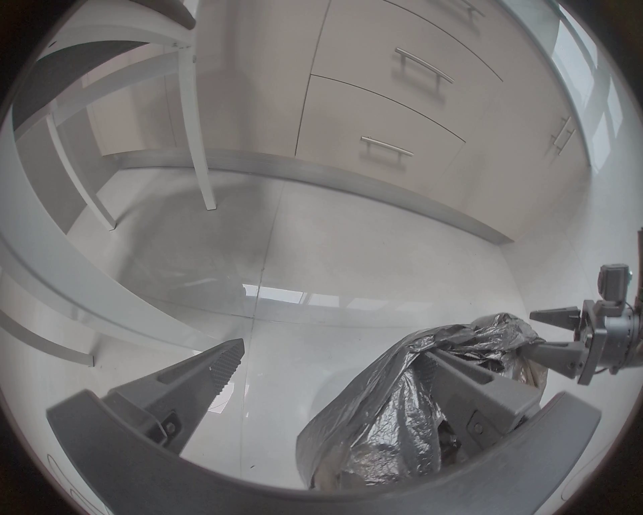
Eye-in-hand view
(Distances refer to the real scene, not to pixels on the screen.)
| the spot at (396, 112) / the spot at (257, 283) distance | 0.52 metres |
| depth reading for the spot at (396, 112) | 0.33 metres |
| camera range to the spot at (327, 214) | 0.52 metres |
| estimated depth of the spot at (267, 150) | 0.43 metres |
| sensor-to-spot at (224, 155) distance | 0.48 metres |
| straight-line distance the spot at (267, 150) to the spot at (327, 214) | 0.26 metres |
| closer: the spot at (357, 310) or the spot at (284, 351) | the spot at (284, 351) |
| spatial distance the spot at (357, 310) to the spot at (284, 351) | 0.18 metres |
